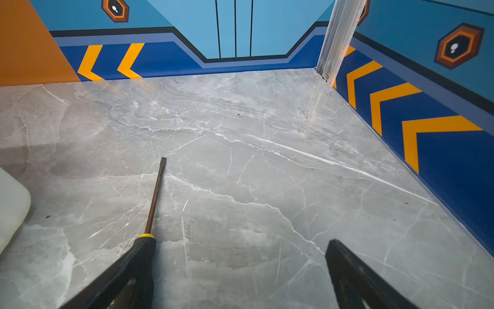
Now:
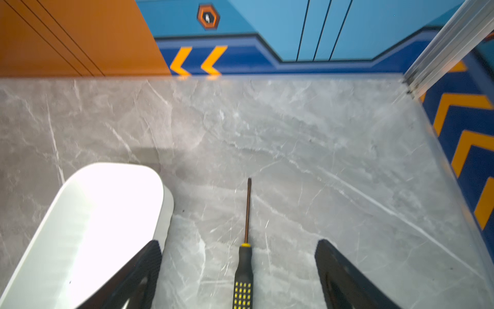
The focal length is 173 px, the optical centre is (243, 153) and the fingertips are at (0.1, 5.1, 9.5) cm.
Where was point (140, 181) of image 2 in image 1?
out of view
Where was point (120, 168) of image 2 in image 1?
out of view
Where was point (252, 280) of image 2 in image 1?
[153, 295]
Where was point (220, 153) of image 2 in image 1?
[127, 138]
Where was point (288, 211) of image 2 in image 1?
[214, 184]
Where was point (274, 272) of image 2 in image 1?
[193, 271]
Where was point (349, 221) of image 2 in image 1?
[290, 180]
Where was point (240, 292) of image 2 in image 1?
out of view
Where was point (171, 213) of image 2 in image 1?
[19, 225]
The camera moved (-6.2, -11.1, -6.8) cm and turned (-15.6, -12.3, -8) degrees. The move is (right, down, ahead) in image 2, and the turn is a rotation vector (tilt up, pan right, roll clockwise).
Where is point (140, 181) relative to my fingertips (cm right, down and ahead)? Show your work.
In image 1: out of view, so can't triangulate
Estimated depth ~ 28.9 cm
Right of the camera ~ -17.1 cm
Down from the camera ~ 4.4 cm
From the fingertips = (right, down, depth) - fingertips = (-17.1, 4.4, 28.9) - (0.1, 5.1, 9.5) = (-17.2, -0.7, 19.4) cm
Between the fingers? no
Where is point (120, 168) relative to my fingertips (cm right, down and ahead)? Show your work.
In image 1: out of view, so can't triangulate
Estimated depth ~ 27.6 cm
Right of the camera = (x - centre x) * depth / focal length = (120 - 243) * 27.6 / 173 = -19.6 cm
Down from the camera = (y - centre y) * depth / focal length = (168 - 153) * 27.6 / 173 = 2.4 cm
From the fingertips = (right, down, depth) - fingertips = (-19.6, 2.4, 27.6) - (0.1, 5.1, 9.5) = (-19.7, -2.7, 18.1) cm
Between the fingers? no
